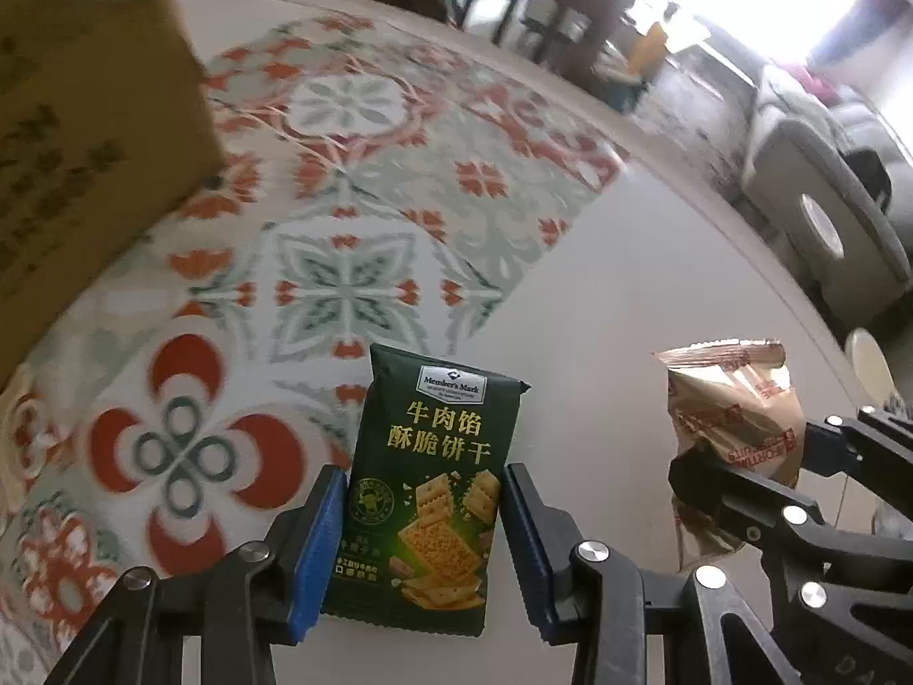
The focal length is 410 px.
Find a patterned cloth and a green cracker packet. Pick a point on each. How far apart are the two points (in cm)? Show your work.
Patterned cloth: at (391, 187), depth: about 17.9 cm
Green cracker packet: at (439, 422), depth: about 12.0 cm
Offset across the image: about 10.4 cm
Depth offset = 17.9 - 12.0 = 5.9 cm
Total distance = sqrt(offset across the image^2 + depth offset^2) = sqrt(10.4^2 + 5.9^2) = 12.0 cm
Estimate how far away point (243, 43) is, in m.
0.223
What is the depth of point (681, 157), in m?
1.323
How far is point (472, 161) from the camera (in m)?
0.190
